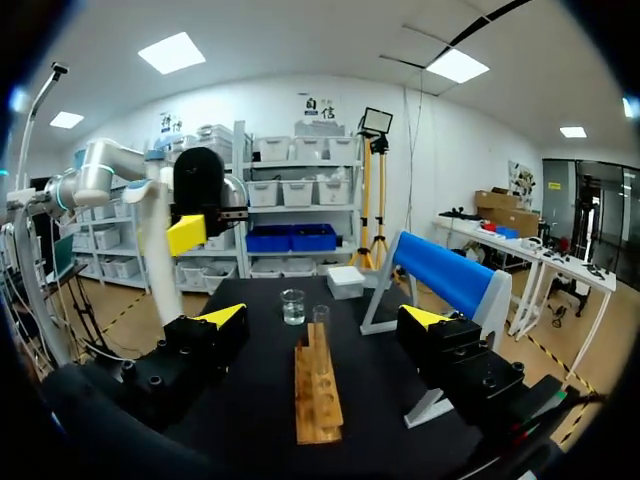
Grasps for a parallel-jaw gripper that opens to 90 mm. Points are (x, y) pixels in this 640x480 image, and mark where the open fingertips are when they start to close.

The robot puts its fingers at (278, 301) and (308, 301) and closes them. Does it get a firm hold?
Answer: Yes

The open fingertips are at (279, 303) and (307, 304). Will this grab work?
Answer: Yes

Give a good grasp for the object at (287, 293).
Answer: [[278, 305], [308, 303]]

